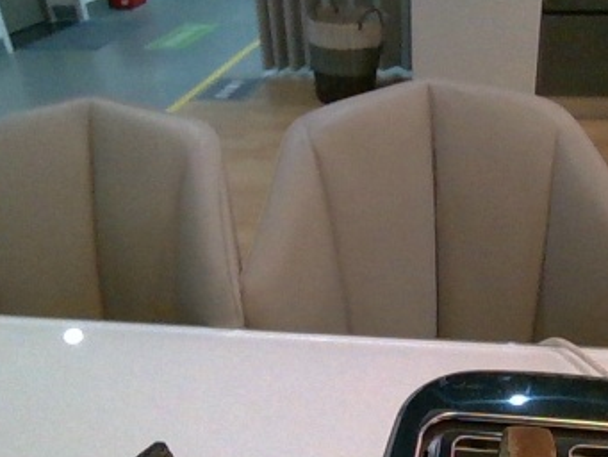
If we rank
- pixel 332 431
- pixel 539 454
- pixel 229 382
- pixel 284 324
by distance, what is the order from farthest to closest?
pixel 284 324 → pixel 229 382 → pixel 332 431 → pixel 539 454

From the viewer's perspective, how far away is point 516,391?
332mm

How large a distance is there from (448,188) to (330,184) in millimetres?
146

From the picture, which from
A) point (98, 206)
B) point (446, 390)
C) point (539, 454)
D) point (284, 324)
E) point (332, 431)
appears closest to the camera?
point (539, 454)

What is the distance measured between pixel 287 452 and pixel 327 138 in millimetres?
403

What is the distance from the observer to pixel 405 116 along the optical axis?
2.863ft

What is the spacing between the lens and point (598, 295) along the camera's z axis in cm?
80.8

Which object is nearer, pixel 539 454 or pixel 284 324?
pixel 539 454

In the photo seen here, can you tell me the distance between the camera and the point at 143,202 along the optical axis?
0.885 m

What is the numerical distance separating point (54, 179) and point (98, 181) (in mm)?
56

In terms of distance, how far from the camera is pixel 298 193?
839 millimetres

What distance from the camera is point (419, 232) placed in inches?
34.85

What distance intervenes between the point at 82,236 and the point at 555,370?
23.76 inches

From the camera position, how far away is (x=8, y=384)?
70.7 centimetres

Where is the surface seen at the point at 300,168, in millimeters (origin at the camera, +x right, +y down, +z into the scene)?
(-2, -68, 849)

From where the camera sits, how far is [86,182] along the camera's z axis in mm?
933

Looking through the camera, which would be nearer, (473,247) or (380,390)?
(380,390)

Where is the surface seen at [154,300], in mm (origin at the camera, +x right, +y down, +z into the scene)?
(-180, 90, 895)

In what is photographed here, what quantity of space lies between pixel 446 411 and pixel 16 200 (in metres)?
0.749

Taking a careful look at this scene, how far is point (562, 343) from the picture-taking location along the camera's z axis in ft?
2.225

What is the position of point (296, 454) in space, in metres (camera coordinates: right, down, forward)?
(-0.006, 0.187, 0.580)

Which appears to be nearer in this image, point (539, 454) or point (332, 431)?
point (539, 454)

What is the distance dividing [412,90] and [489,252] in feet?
0.723
